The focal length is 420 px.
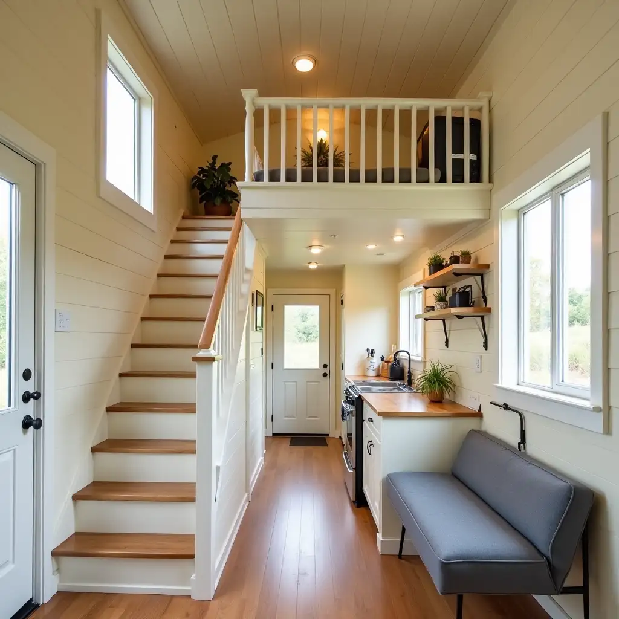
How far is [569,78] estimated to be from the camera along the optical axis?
1.90m

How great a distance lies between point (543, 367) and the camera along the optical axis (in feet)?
7.38

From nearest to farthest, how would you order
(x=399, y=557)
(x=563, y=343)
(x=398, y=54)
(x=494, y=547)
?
(x=494, y=547) < (x=563, y=343) < (x=399, y=557) < (x=398, y=54)

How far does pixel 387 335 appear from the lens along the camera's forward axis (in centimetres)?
515

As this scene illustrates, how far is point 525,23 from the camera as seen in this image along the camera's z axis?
7.74ft

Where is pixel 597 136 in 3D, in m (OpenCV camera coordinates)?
(1.15, -0.69, 1.66)

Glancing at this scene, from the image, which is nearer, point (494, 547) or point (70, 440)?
point (494, 547)

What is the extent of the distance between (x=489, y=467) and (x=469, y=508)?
0.88ft

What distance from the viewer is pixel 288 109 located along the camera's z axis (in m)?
5.00

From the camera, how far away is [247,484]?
3443mm

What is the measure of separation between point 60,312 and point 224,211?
2.81 m

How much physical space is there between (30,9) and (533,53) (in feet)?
8.51

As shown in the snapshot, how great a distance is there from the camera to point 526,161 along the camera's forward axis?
2.29m

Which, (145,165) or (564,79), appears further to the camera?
(145,165)

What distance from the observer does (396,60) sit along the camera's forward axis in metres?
3.63

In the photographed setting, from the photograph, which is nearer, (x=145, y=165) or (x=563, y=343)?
(x=563, y=343)

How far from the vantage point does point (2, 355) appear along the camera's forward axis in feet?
6.35

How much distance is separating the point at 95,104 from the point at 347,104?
1665mm

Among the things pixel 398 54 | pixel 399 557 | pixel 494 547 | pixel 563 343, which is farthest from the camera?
pixel 398 54

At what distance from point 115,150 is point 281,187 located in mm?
1422

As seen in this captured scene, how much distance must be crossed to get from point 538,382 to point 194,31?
3.59m

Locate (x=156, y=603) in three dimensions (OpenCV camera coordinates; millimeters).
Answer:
(-786, 1509, 2133)

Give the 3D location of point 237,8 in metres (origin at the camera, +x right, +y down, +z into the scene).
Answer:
(-0.54, -2.25, 3.12)
